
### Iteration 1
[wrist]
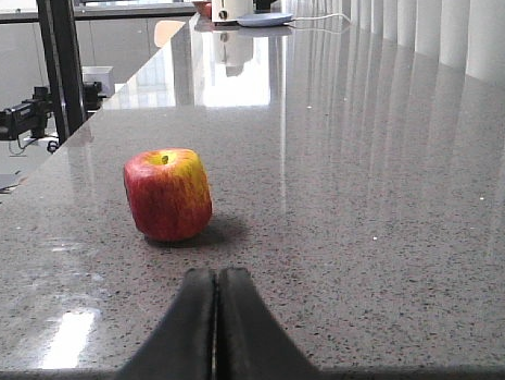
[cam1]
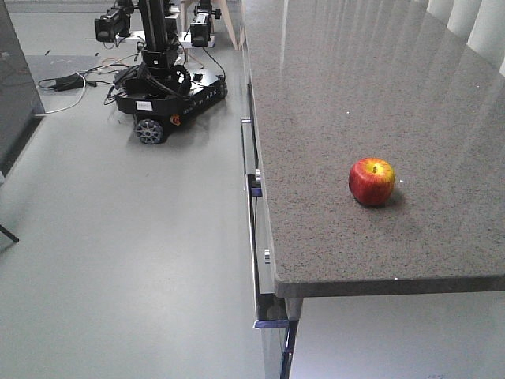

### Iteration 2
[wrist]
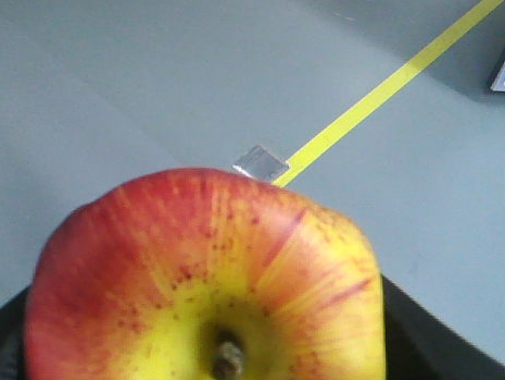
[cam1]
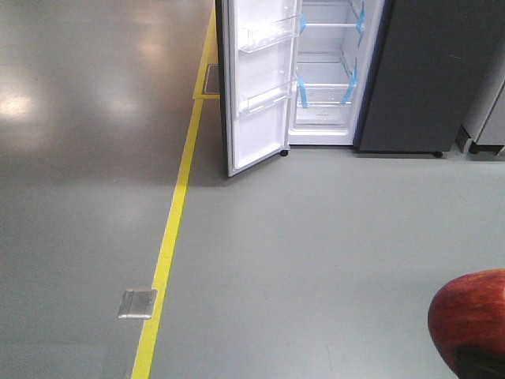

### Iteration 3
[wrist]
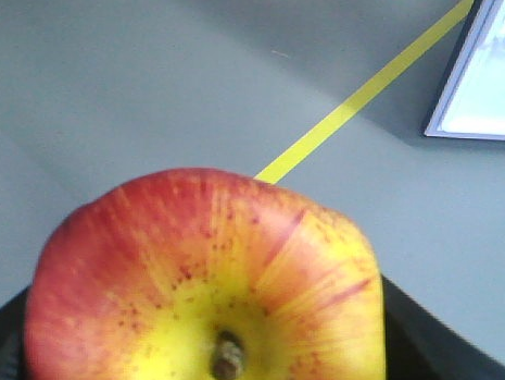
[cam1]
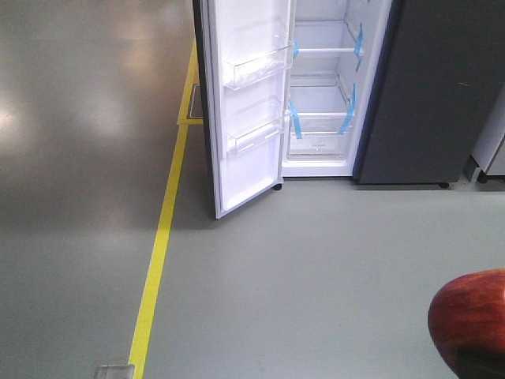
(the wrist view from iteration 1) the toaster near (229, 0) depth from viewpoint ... 218.2 centimeters
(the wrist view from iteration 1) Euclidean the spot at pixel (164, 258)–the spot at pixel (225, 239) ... 5.4 centimeters
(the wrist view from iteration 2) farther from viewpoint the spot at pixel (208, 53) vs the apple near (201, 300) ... the spot at pixel (208, 53)
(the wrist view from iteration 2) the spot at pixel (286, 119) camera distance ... 158.6 centimeters
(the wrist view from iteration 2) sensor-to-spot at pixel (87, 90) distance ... 164.2 centimeters
